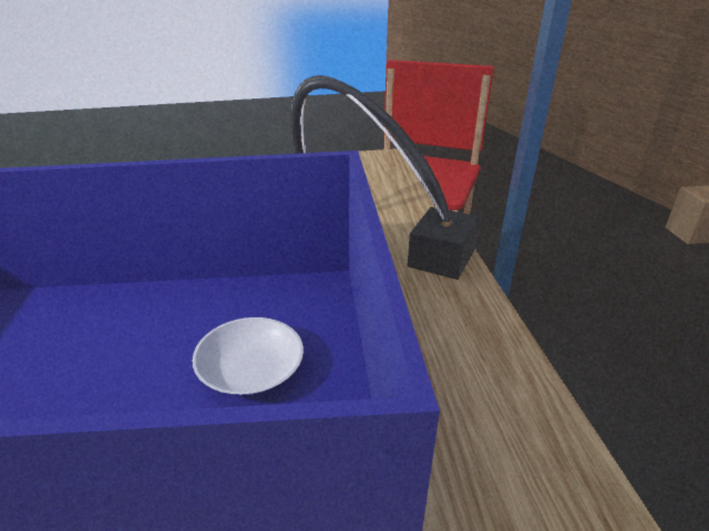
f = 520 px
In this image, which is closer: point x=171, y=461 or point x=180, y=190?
When point x=171, y=461 and point x=180, y=190 are compared by distance to the camera, the closer is point x=171, y=461.
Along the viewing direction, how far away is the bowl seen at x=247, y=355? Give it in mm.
The range from the camera to the bowl seen at x=247, y=355 is 561 millimeters.
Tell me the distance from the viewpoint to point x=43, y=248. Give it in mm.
Relative to the camera, point x=43, y=248 sits at a depth of 636 millimeters.
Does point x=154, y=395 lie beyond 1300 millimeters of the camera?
no
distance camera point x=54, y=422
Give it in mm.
Point x=54, y=422 appears at a camera distance of 281 millimeters.
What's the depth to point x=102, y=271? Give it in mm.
Along the camera's viewing axis, point x=102, y=271 is 665 millimeters out.
